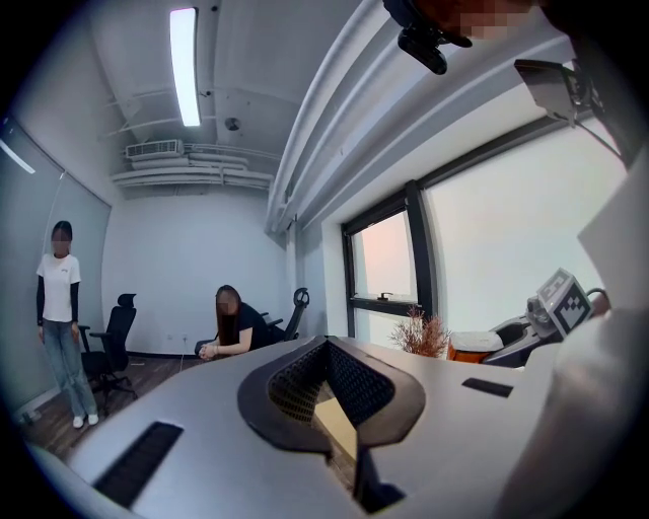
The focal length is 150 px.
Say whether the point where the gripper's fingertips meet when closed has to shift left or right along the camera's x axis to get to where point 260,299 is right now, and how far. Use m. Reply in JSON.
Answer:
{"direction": "left", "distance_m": 1.046}

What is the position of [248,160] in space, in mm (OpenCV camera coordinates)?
(-1226, -1629, 2071)

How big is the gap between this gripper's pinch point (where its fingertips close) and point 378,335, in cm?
155.0

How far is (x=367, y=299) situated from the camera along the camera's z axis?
4.774ft

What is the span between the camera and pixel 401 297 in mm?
1153

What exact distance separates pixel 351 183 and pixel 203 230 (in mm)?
2289

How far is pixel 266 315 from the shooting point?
2.314m

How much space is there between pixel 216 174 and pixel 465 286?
3.119 m

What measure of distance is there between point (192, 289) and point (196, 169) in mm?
1759

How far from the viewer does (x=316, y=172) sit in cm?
110.0

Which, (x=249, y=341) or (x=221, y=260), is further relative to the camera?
(x=221, y=260)

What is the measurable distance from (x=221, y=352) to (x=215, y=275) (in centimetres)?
149.7

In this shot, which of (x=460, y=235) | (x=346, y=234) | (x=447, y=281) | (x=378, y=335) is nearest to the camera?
(x=460, y=235)

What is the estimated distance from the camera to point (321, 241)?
168.3cm

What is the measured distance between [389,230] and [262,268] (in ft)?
6.525

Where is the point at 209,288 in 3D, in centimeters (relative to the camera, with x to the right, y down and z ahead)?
(-174.1, 41.6, 197.8)

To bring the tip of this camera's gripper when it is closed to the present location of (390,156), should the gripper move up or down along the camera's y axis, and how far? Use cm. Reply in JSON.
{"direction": "up", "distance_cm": 69.9}

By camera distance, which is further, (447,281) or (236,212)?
(236,212)

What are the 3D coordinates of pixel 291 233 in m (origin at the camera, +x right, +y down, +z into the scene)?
(-0.476, -0.393, 2.149)

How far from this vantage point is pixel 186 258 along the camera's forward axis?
1.851m

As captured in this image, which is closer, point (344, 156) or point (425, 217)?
point (425, 217)

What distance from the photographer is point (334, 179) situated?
1275 millimetres

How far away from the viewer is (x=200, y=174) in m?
1.755

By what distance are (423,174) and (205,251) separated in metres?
2.795

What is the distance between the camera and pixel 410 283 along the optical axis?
1081 millimetres

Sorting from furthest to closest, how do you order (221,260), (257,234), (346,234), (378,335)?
(257,234)
(221,260)
(346,234)
(378,335)

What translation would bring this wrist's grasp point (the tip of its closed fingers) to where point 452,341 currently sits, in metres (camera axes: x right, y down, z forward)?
(0.217, 0.088, 0.094)
